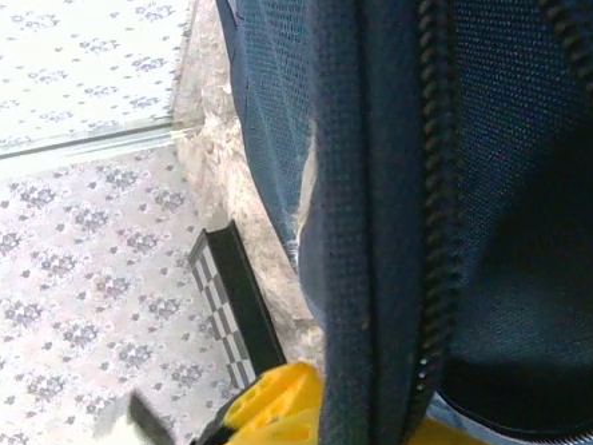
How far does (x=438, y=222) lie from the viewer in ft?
0.189

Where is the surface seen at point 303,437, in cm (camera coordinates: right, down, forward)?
(0.1, 3.3, 7.9)

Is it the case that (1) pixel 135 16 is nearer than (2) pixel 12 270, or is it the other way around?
(1) pixel 135 16

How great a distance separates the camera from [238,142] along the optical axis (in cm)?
60.7

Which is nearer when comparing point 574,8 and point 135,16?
point 574,8

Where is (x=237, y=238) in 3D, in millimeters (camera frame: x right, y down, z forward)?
(-77, 22, 704)

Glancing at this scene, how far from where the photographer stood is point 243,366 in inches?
27.81

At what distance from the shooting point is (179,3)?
0.652m

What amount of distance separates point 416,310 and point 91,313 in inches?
33.73

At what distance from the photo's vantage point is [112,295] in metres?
0.853

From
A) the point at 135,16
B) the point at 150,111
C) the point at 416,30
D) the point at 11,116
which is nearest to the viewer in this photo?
the point at 416,30

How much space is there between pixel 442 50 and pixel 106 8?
2.136 ft

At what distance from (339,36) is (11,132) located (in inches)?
34.46

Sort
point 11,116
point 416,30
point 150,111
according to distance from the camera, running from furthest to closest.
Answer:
point 150,111 → point 11,116 → point 416,30

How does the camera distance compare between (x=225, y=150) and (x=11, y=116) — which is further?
(x=11, y=116)

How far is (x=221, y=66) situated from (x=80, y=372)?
0.518 m

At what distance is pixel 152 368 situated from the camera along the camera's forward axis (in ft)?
2.757

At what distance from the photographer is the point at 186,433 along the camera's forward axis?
82.9cm

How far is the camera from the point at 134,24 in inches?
26.16

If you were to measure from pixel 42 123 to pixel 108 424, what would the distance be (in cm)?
65.3

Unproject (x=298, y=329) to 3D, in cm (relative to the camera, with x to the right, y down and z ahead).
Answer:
(0.3, 12.3, 59.9)

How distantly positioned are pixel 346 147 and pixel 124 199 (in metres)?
0.889

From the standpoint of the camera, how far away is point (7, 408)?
30.42 inches
